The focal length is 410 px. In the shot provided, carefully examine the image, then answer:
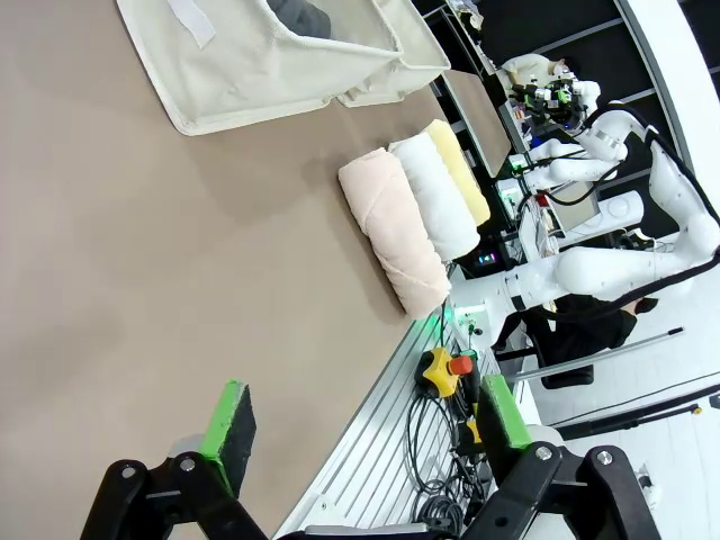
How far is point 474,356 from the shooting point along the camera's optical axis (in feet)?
2.937

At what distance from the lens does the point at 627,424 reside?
59.6 centimetres

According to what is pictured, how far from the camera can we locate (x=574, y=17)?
3102mm

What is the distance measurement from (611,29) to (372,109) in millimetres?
4020

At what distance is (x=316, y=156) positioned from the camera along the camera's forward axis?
0.481m

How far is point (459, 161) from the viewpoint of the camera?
0.756 meters

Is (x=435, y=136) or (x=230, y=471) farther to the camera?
(x=435, y=136)

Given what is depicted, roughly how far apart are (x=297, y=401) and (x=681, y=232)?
94.1 centimetres

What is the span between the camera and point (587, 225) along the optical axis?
3552 millimetres

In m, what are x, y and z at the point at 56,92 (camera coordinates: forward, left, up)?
(0.225, 0.228, 0.138)

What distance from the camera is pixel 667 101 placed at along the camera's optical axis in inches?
116.28

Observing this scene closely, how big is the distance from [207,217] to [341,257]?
0.178m

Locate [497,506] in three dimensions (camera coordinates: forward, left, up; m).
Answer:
(0.074, -0.029, -0.049)

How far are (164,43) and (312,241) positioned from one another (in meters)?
0.248

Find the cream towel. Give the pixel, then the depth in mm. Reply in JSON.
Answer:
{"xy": [388, 231], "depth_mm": 482}

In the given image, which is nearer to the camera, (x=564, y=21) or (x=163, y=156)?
(x=163, y=156)

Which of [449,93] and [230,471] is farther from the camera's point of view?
[449,93]

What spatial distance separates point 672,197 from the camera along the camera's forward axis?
78.6 centimetres
